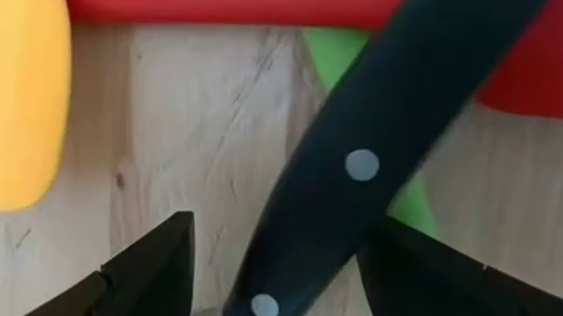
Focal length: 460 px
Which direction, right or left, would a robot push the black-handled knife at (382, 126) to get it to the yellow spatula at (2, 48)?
Left.
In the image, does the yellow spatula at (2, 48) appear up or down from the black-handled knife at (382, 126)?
Up.
